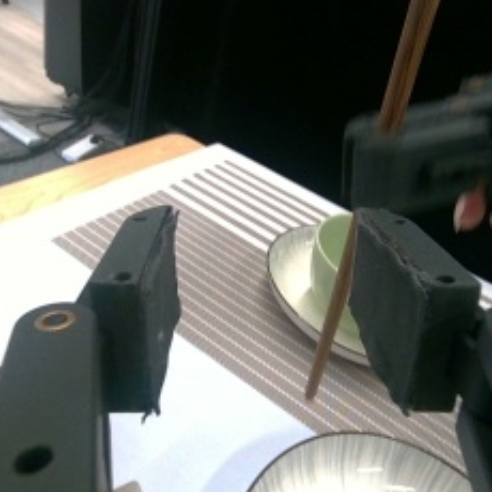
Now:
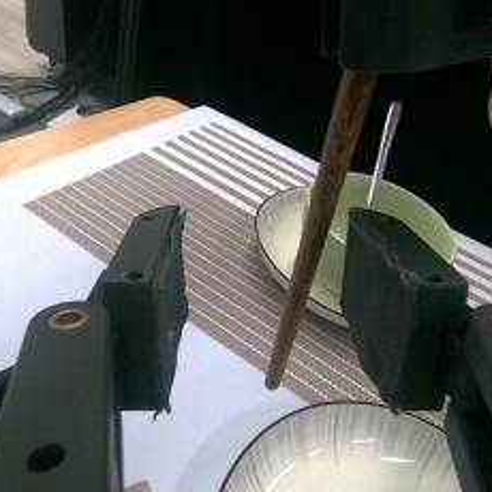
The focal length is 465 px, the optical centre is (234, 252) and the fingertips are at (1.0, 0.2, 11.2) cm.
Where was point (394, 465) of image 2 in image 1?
out of view
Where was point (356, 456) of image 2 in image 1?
[362, 484]
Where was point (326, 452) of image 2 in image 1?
[334, 480]
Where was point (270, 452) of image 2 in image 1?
[282, 479]
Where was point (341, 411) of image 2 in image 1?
[347, 441]
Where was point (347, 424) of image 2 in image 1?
[354, 454]
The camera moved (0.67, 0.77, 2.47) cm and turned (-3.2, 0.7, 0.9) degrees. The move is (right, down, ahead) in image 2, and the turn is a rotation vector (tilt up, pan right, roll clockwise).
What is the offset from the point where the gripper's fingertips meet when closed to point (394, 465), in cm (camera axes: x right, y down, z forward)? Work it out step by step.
In image 1: out of view, so can't triangulate
Depth by eye ≈ 26.1 cm
Right of the camera ≈ 9.1 cm
Down from the camera ≈ 12.1 cm
Offset = (right, down, depth) − fingertips = (9.1, 12.1, 26.1) − (1.0, 0.2, 11.2) = (8.1, 11.9, 14.9) cm
Between the fingers? no
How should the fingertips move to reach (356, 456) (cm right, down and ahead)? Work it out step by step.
In image 1: (362, 484)
Lens distortion: small
With the camera's turn undone = (362, 484) rotated by (3.2, -0.7, -0.9) degrees = (356, 450)
Disparity in y = 450 − 456 = -6 px, too small to triangulate
Depth by eye ≈ 26.0 cm
Right of the camera = (x − centre x) × depth ÷ focal length = (356 − 234) × 26.0 ÷ 465 = 6.8 cm
Down from the camera = (y − centre y) × depth ÷ focal length = (456 − 252) × 26.0 ÷ 465 = 11.4 cm
Offset = (right, down, depth) − fingertips = (6.8, 11.4, 26.0) − (1.0, 0.2, 11.2) = (5.8, 11.2, 14.8) cm
Between the fingers? no
